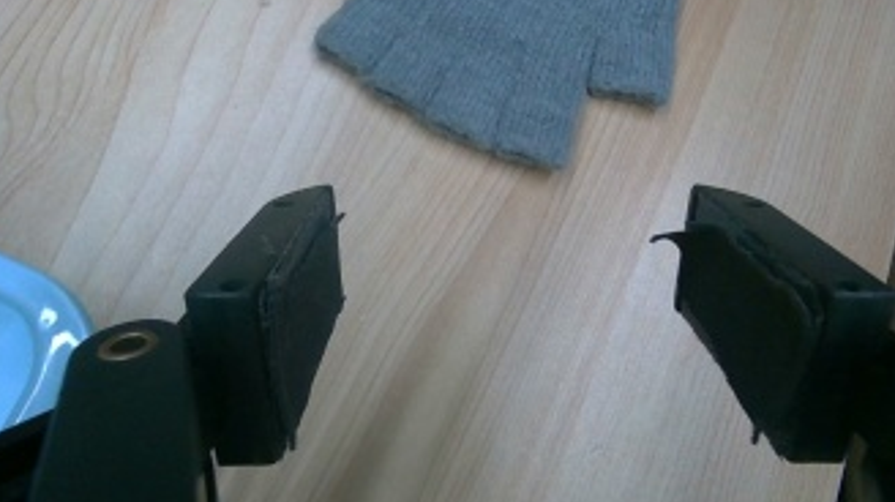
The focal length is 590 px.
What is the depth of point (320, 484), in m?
0.161
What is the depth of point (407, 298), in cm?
17.9
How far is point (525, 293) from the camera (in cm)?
18.4
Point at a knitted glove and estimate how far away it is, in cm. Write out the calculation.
Position in the image: (508, 15)
Edges: (317, 40), (672, 40)
Span in pixels = 672 − 317 = 355 px
True span ≈ 12.6 cm
Distance = focal length × true span / span in pixels = 590 × 12.6 / 355 = 20.9 cm
